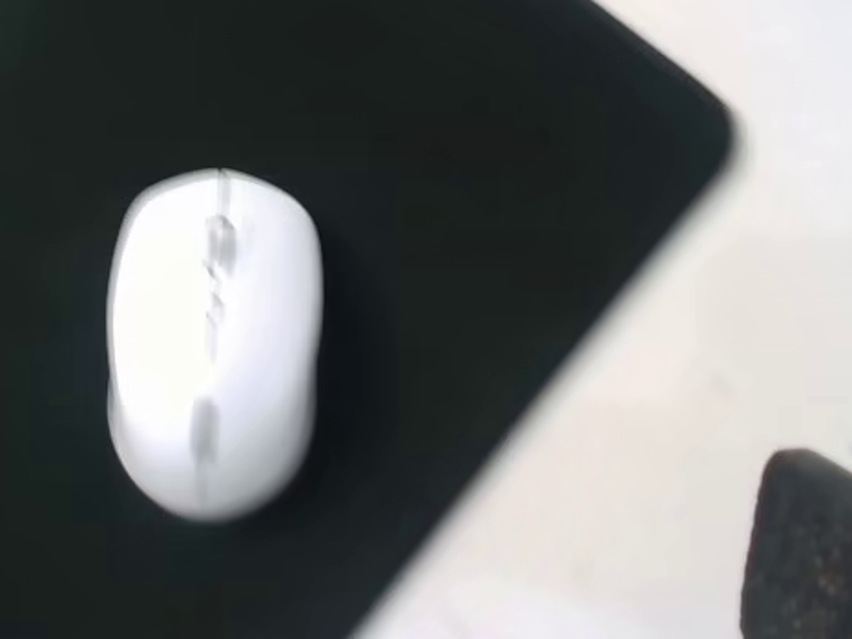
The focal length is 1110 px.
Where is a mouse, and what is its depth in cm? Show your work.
Position in the image: (214, 300)
Endpoints: (108, 345), (318, 345)
Apparent size = 318 − 108 = 210 px
Real size ≈ 6.2 cm
Depth = focal length × real size / apparent size = 1110 × 6.2 / 210 = 32.8 cm
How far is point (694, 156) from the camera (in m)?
0.36
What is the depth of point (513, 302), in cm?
36.2
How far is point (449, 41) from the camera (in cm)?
36.0
